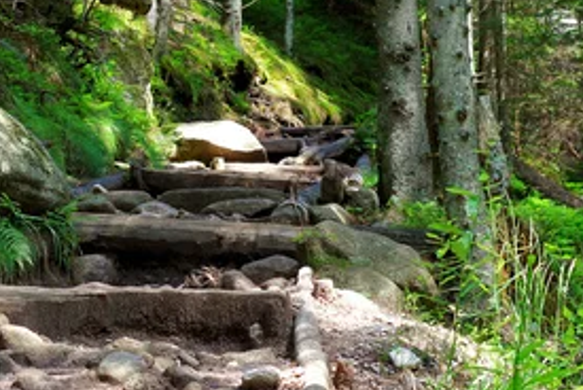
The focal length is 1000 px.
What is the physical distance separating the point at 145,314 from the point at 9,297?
0.80 metres

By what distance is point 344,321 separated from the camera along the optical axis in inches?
239

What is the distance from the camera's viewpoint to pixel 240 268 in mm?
7608

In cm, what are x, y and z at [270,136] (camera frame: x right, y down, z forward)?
(-42, -114, 1950)

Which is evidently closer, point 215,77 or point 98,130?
point 98,130

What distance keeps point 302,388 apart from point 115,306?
174 centimetres

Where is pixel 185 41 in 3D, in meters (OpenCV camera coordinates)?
(-2.18, -3.16, 20.40)

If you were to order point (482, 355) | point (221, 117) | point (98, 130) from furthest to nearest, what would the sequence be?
1. point (221, 117)
2. point (98, 130)
3. point (482, 355)

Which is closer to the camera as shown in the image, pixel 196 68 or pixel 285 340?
pixel 285 340

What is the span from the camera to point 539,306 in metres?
3.90

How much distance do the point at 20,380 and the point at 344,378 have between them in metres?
1.51

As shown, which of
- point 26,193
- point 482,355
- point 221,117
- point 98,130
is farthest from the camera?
point 221,117

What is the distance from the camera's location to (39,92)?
11390 millimetres

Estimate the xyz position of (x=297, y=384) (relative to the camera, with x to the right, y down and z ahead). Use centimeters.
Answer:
(3, 88, 474)

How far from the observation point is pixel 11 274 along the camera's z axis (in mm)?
6404

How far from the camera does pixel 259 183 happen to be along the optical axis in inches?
452

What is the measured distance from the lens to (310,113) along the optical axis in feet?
77.1

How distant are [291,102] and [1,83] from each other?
13243 millimetres

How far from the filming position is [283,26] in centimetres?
2889

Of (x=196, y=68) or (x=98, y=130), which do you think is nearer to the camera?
(x=98, y=130)

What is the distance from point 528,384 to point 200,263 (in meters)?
4.55

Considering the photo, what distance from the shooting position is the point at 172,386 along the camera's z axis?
481 cm

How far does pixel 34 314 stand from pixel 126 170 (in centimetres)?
565
